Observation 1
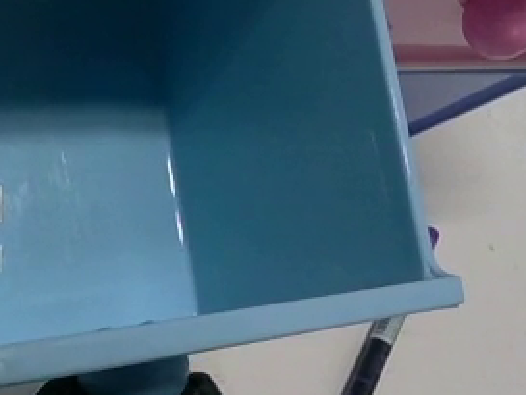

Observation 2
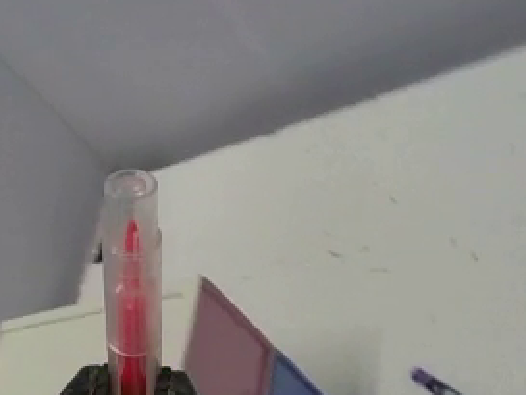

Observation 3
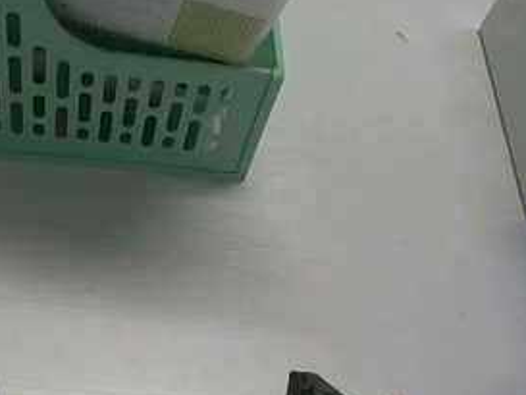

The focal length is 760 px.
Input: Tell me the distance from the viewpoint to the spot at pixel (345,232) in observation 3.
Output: Approximately 463 mm
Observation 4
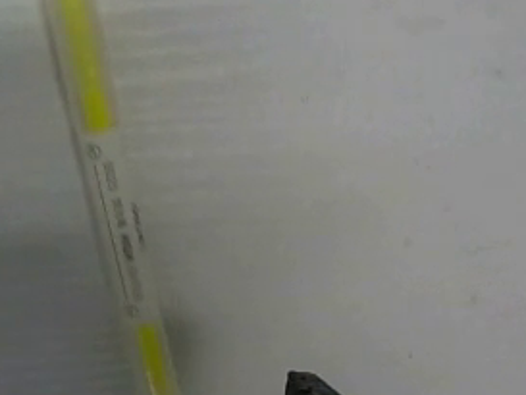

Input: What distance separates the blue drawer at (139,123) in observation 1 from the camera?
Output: Approximately 177 mm
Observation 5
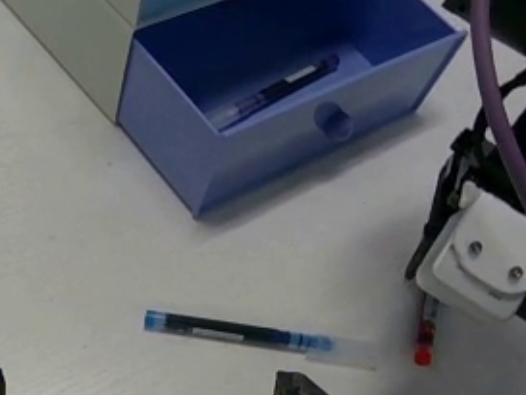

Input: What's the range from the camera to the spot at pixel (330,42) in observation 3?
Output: Approximately 555 mm
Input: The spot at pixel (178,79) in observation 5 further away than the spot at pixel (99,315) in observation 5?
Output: Yes
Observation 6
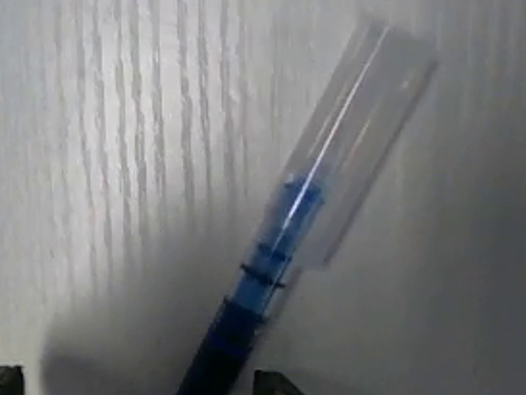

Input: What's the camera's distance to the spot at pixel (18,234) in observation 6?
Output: Approximately 155 mm
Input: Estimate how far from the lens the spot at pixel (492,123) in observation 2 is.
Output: Approximately 598 mm
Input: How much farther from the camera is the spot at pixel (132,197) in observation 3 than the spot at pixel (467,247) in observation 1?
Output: 88 mm
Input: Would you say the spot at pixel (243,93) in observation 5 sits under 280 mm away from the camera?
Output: No
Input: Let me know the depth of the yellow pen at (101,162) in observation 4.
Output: Approximately 171 mm
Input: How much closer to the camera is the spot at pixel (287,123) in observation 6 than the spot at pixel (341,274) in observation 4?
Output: 53 mm
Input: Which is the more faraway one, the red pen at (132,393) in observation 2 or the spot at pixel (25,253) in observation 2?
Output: The spot at pixel (25,253) in observation 2
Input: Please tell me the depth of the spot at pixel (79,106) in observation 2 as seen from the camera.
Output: Approximately 817 mm
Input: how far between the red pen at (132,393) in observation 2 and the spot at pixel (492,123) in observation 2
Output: Approximately 514 mm
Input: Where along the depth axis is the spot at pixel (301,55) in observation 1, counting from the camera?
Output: Approximately 141 mm
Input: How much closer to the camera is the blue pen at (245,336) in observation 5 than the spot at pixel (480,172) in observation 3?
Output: 80 mm
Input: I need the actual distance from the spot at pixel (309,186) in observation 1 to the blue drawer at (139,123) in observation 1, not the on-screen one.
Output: Approximately 54 mm
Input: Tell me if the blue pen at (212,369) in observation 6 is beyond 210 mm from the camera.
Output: No
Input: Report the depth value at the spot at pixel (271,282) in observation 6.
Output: Approximately 151 mm
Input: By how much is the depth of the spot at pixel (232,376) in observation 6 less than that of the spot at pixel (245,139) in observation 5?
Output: 302 mm
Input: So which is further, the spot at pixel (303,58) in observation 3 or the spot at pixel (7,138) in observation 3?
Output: The spot at pixel (303,58) in observation 3
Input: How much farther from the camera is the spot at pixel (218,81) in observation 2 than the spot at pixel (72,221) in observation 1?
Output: 603 mm
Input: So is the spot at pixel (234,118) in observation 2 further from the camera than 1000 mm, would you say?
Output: No
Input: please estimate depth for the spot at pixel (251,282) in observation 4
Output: Approximately 195 mm
